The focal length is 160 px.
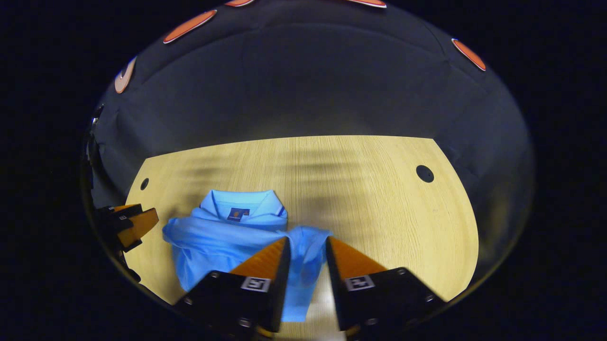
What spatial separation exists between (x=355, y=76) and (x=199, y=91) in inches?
11.85

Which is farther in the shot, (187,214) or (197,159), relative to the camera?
(197,159)

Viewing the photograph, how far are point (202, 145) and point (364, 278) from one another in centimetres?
48.7

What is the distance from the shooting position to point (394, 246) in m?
0.20

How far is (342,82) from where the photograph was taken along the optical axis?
0.22 meters

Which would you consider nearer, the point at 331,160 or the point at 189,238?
the point at 189,238

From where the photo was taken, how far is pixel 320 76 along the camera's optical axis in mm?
211

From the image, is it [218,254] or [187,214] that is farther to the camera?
[187,214]

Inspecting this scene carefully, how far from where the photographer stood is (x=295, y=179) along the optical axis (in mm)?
310

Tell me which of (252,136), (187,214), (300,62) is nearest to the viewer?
(300,62)

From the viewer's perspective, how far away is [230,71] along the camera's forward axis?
0.600 ft

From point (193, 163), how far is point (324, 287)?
0.47 m

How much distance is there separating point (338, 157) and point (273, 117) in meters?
0.18

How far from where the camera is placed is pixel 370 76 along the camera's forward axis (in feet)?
0.65

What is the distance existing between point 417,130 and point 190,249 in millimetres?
623

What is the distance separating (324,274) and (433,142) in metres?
0.54

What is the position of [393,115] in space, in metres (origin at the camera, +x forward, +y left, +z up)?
(0.285, -0.207, 0.156)

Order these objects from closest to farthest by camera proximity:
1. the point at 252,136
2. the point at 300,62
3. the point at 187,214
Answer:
the point at 300,62
the point at 187,214
the point at 252,136

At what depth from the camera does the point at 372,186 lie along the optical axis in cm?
28.5

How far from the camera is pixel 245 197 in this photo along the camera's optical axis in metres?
0.28

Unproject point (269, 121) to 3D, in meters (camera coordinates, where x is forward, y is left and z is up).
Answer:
(0.319, 0.079, 0.136)

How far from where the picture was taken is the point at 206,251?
19.4 centimetres

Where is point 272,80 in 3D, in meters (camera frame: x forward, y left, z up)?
(0.216, 0.056, 0.187)
